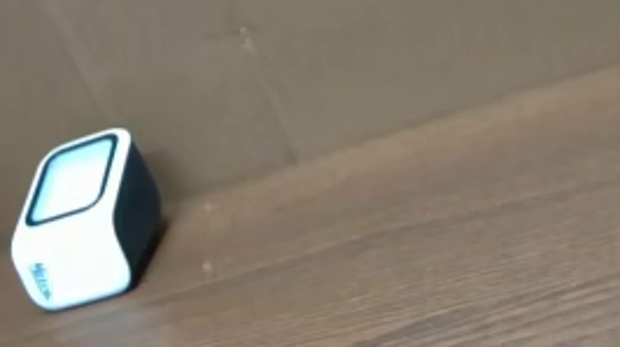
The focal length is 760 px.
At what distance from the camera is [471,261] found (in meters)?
0.439

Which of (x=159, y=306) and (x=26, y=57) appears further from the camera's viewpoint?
(x=26, y=57)

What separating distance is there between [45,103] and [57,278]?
186 mm

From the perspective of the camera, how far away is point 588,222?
426mm

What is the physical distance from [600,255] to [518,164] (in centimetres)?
12.9

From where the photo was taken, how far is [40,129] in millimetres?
699

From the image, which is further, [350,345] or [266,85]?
[266,85]

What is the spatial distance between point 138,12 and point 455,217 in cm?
31.8

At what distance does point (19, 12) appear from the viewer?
25.34 inches

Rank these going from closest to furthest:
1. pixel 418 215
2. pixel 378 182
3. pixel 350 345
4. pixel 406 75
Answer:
pixel 350 345 < pixel 418 215 < pixel 378 182 < pixel 406 75

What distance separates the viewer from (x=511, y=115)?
0.584 meters

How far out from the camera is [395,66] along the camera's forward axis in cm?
61.7

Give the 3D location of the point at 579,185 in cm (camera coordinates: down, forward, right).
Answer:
(0.7, 46.3, 16.8)

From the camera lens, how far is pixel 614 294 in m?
0.367

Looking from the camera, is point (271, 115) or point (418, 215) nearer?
point (418, 215)

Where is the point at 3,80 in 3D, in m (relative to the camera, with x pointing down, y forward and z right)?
(-0.083, 0.680, -0.270)

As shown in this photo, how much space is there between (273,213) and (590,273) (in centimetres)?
27.4

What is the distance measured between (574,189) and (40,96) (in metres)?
0.466

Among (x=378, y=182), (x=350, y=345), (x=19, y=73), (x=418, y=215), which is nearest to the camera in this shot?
(x=350, y=345)

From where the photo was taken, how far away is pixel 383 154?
609 millimetres

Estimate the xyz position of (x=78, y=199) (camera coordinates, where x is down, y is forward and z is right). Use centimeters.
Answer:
(1.9, 58.5, -17.6)

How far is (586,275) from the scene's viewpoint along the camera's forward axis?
0.387 metres

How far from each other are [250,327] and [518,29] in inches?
12.26
